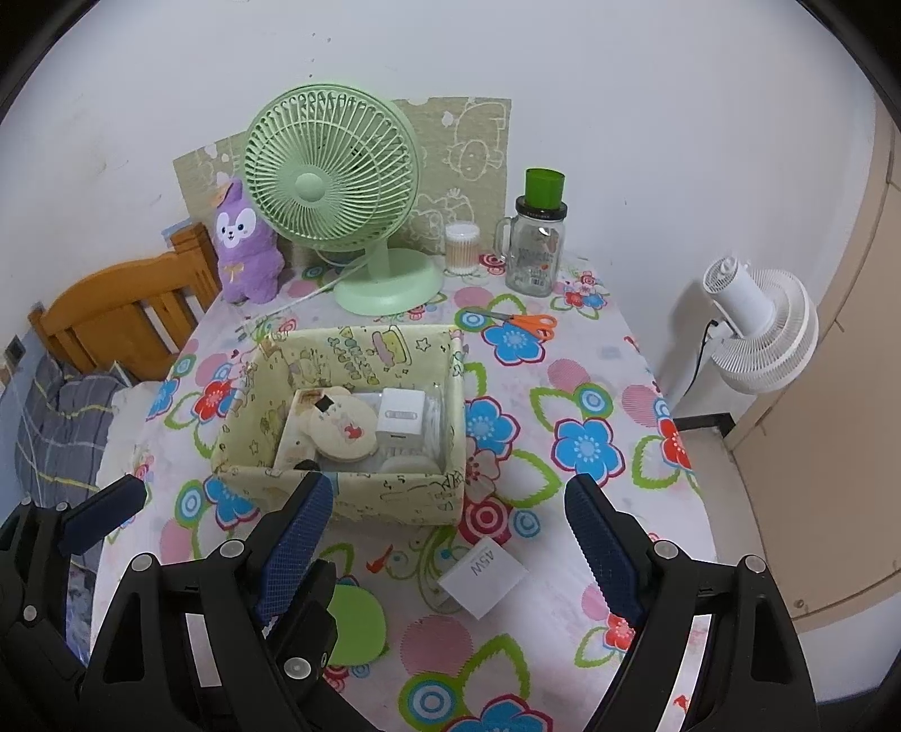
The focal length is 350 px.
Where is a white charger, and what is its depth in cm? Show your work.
Position in the image: (401, 410)
Edge pixels: (399, 447), (402, 388)
Size in the image = √((402 − 399)² + (447 − 388)²) = 59 px
Physical size ≈ 5.2 cm
Distance = focal length × physical size ÷ size in the image = 350 × 5.2 ÷ 59 = 30.8 cm
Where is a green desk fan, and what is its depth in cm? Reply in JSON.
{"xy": [330, 154], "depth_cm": 26.6}
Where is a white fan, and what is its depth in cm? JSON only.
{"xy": [736, 288], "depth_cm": 44.6}
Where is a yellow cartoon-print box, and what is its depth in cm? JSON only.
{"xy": [355, 357], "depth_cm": 33.4}
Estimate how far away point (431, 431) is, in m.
0.331
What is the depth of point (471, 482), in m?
0.318
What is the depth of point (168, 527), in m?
0.271
